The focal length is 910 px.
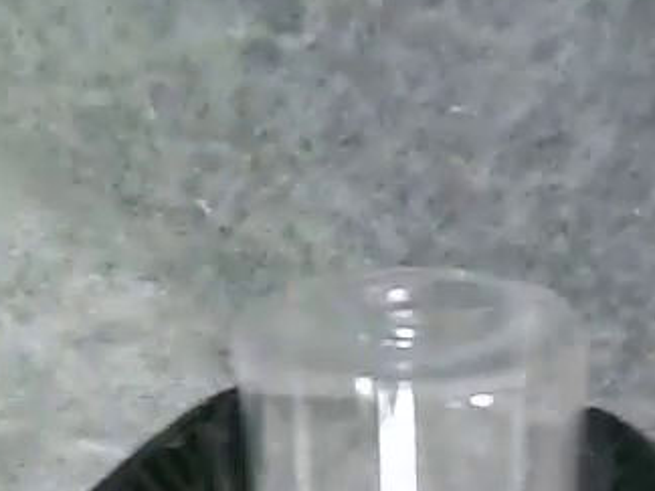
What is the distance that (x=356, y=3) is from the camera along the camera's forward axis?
0.140m

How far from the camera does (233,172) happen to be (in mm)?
151

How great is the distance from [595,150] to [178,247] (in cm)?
7.0

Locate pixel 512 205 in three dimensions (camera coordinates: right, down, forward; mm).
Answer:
(29, -6, 139)

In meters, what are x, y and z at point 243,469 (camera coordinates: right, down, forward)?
(-0.011, 0.031, 0.124)

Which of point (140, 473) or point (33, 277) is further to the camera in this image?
point (33, 277)

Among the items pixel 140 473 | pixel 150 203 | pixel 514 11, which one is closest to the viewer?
pixel 140 473

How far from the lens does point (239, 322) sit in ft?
0.511

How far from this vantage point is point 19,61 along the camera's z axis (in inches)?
6.20

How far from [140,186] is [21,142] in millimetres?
23

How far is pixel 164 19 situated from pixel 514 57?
0.056 m

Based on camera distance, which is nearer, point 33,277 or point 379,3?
point 379,3

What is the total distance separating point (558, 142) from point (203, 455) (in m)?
0.069

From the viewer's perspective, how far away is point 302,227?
0.492 ft

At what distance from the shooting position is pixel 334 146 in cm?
14.5

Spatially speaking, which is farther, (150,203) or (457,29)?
(150,203)

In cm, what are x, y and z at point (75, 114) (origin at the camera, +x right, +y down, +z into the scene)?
(-4.2, -2.2, 15.7)

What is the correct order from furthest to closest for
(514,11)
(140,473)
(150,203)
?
(150,203) > (514,11) > (140,473)

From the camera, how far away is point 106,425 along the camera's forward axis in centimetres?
16.9

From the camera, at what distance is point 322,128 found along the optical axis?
14.5 cm

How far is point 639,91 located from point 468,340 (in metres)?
0.044

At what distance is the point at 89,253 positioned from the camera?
0.531ft
